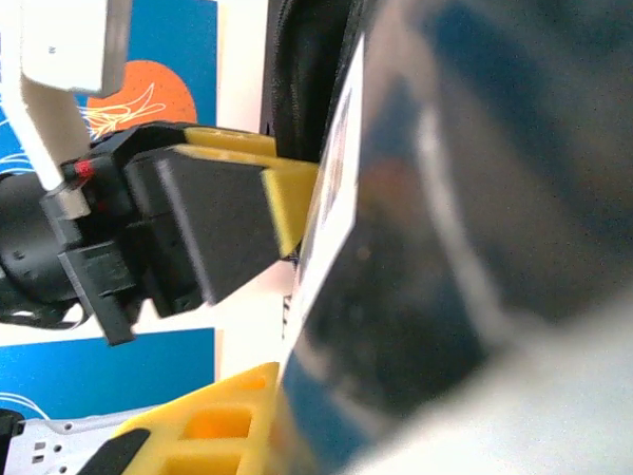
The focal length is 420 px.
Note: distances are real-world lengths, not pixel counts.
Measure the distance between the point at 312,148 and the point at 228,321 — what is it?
60.2 centimetres

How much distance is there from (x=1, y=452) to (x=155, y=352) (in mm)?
341

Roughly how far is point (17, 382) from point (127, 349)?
0.155 m

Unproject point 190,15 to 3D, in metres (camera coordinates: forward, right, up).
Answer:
(0.642, -0.197, 0.348)

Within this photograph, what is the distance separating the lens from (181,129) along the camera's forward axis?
19.6 cm

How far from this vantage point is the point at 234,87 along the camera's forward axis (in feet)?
2.229

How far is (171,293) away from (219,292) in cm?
2.1

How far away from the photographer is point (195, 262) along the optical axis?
0.150 metres

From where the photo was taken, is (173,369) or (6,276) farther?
(173,369)

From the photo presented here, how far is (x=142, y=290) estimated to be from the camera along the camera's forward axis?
0.512 ft

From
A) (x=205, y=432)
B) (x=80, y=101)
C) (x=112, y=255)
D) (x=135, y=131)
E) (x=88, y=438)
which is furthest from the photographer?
(x=80, y=101)

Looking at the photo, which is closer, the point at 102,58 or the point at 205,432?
the point at 205,432

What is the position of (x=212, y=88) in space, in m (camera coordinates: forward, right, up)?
(0.668, -0.168, 0.242)

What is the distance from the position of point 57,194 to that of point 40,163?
0.025 meters

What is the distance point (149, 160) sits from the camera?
0.462 ft

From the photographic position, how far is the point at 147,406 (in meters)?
0.685

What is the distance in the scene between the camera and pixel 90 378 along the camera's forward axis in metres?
0.650

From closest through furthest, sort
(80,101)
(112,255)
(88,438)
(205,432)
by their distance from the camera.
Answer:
1. (205,432)
2. (112,255)
3. (88,438)
4. (80,101)

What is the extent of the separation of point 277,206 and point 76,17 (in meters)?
0.091

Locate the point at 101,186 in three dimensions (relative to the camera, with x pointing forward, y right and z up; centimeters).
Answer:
(14.9, -7.8, 1.9)

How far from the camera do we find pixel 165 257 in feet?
0.505

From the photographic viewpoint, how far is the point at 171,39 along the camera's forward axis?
2.090 feet

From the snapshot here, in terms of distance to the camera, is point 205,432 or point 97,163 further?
point 97,163
